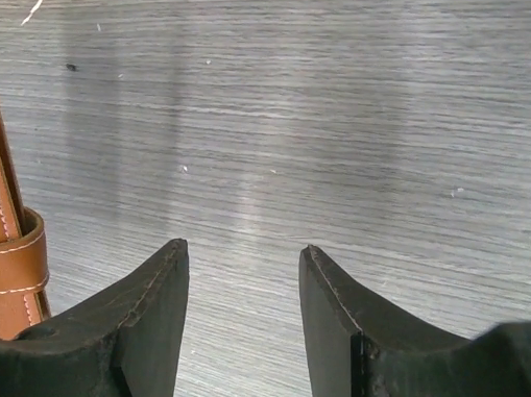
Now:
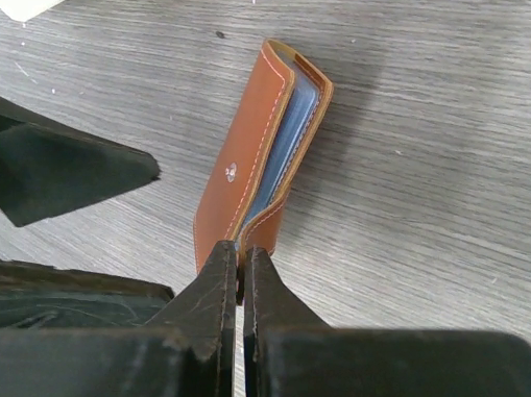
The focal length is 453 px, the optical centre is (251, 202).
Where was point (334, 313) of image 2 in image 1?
[242, 337]
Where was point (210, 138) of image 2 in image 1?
[84, 178]
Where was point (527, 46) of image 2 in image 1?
[373, 54]
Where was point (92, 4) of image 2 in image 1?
out of view
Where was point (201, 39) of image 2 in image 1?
[52, 73]
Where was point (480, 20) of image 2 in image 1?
[326, 31]
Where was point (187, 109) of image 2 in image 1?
[53, 150]
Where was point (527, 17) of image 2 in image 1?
[368, 25]
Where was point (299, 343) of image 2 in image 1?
on the gripper
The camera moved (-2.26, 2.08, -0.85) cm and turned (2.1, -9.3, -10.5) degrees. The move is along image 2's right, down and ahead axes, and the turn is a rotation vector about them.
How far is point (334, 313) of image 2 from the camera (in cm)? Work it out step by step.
Match in image 1: (242, 337)
Lens distortion: small
Corrected for the turn = (242, 337) rotated by (-2.1, 9.3, 10.5) degrees = (289, 359)
Disparity in y = 359 - 313 = 46 px
Pixels from centre = 359 - 202 = 157 px
Depth = (focal length × move down - pixels from centre × move ahead) / disparity = (453 × 2.08 - 157 × (-0.85)) / 46 = (942.24 - (-133.45)) / 46 = 1075.69 / 46 = 23.4 cm
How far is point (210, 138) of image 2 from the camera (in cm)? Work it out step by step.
Match in image 1: (84, 178)
Lens distortion: small
Corrected for the turn = (84, 178) rotated by (-2.1, 9.3, 10.5) degrees = (169, 173)
Disparity in x = 169 - 210 = -41 px
Pixels from centre = 169 - 251 = -82 px
Depth = (focal length × move right - pixels from centre × move ahead) / disparity = (453 × (-2.26) - (-82) × (-0.85)) / (-41) = (-1023.78 - 69.7) / (-41) = -1093.48 / (-41) = 26.7 cm
